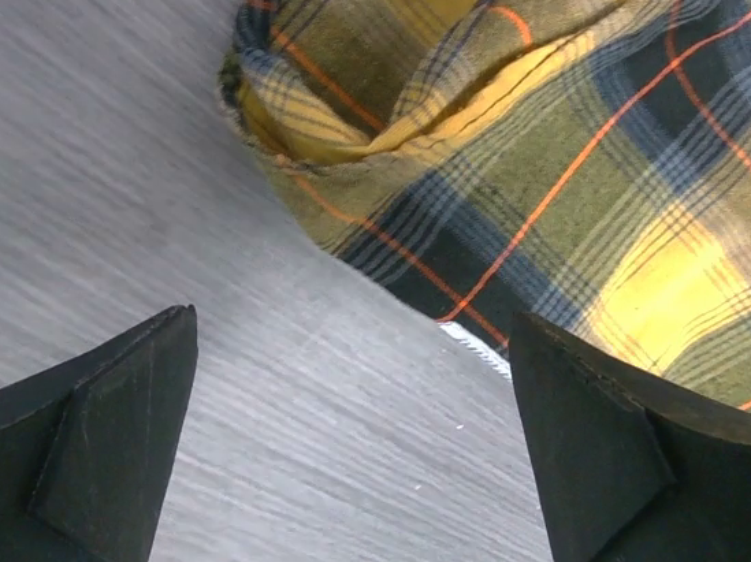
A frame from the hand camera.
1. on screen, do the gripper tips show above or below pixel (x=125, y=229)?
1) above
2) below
2
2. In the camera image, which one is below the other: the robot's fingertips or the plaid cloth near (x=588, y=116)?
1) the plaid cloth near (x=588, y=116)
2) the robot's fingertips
2
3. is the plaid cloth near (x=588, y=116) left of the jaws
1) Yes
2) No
2
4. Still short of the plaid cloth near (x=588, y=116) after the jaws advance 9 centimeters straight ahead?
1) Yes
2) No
2
